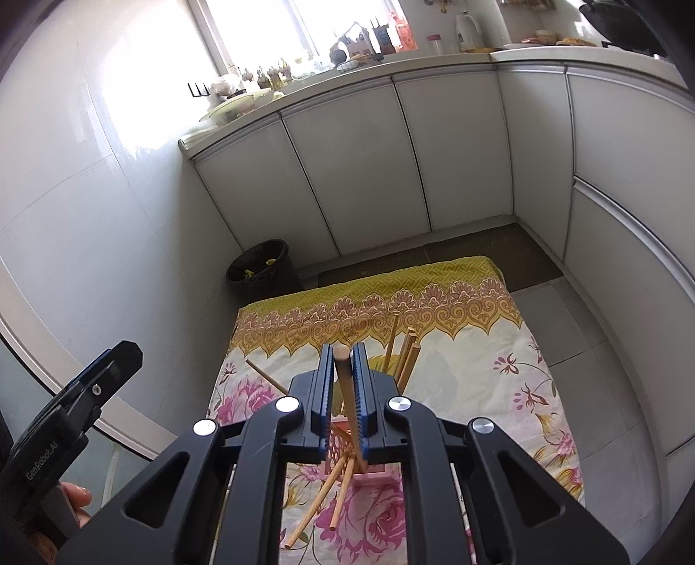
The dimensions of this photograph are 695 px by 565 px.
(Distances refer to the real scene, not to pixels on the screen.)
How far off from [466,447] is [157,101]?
120.8 cm

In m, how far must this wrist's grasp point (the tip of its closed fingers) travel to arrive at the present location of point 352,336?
0.37

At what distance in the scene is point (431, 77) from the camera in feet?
2.17

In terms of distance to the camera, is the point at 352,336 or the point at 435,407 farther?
the point at 352,336

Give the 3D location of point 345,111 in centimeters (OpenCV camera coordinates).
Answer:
(0.9, -59.1, 76.1)

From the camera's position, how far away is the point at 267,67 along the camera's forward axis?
1.05 metres

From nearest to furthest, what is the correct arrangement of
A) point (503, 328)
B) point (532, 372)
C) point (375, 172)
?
1. point (532, 372)
2. point (503, 328)
3. point (375, 172)

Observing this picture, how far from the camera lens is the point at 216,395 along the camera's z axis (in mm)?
485

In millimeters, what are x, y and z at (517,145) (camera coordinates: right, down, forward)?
(649, -530, 737)

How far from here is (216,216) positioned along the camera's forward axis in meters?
0.98

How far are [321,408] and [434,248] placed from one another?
1123 millimetres

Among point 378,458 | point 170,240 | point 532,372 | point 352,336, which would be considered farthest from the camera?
point 170,240

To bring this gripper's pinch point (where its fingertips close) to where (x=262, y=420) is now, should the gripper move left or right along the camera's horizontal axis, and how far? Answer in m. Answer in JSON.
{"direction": "left", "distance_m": 0.025}

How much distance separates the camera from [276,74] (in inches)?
42.51

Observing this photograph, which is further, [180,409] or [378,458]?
[180,409]

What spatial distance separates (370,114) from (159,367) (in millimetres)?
1004

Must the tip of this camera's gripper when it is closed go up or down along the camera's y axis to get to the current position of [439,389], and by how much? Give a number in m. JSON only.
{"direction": "down", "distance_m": 0.117}

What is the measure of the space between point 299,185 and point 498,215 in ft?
2.77

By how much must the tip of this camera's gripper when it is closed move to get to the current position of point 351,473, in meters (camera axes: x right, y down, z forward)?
(0.008, 0.154, 0.098)

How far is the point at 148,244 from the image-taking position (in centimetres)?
62.1

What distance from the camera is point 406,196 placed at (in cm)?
96.6

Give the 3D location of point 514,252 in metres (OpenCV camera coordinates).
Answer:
(0.702, -0.143, 0.932)

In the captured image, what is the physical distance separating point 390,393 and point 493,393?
33.4 centimetres

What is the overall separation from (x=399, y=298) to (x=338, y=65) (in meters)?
1.27

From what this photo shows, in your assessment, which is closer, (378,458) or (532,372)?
(378,458)

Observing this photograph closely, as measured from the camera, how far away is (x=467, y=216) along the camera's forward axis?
101.3 cm

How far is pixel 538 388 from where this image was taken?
0.29m
